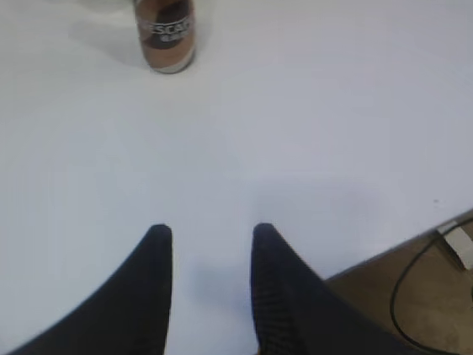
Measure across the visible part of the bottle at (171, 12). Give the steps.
Actual size: about 5.4 cm
Edges: (136, 16), (193, 11)
Size in pixels = sqrt((193 - 136)^2 + (16 - 11)^2) = 57 px
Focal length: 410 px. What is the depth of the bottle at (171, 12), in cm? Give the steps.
Depth = focal length * actual size / size in pixels = 410 * 5.4 / 57 = 38.8 cm
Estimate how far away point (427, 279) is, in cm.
103.8
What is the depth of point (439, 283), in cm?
103.3
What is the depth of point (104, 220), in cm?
35.3
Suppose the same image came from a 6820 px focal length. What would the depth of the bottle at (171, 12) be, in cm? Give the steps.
Depth = focal length * actual size / size in pixels = 6820 * 5.4 / 57 = 646.1 cm
